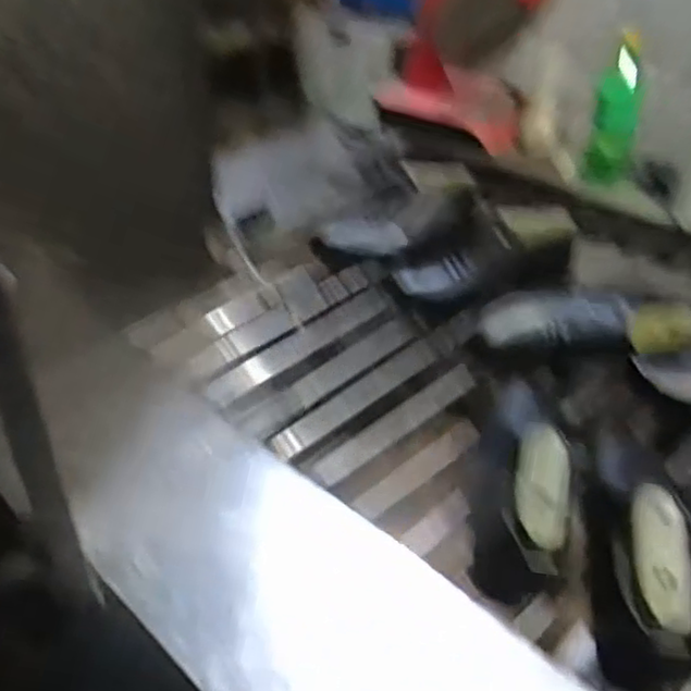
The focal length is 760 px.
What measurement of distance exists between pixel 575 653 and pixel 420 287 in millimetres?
570

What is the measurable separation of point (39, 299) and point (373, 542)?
49.3cm

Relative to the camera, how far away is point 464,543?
74.9cm

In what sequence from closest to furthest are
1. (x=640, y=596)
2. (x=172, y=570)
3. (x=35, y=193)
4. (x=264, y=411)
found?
(x=640, y=596)
(x=172, y=570)
(x=35, y=193)
(x=264, y=411)

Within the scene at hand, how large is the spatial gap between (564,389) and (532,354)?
72 millimetres

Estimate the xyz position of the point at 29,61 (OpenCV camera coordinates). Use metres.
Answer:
(-0.316, -0.285, 0.758)

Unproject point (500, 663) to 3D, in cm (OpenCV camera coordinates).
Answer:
(12.4, 25.4, 60.5)

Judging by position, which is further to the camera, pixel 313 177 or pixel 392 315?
pixel 313 177

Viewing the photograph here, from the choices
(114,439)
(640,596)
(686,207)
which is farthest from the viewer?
(686,207)

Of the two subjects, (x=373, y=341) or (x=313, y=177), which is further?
(x=313, y=177)

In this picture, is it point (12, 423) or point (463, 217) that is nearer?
point (12, 423)

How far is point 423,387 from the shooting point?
0.971 m

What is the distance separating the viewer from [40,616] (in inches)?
28.02

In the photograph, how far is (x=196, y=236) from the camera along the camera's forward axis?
1061 millimetres

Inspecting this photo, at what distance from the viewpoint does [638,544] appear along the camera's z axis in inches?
23.18

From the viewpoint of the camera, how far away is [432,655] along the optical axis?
24.54 inches

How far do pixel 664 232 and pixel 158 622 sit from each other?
103.8cm

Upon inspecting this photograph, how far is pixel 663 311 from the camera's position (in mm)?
1000

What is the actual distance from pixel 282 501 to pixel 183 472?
4.35 inches

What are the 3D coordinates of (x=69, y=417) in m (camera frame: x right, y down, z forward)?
(-0.364, 0.095, 0.997)

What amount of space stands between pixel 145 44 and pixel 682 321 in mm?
744

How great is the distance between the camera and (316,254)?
1243mm

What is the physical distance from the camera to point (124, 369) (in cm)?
103.9
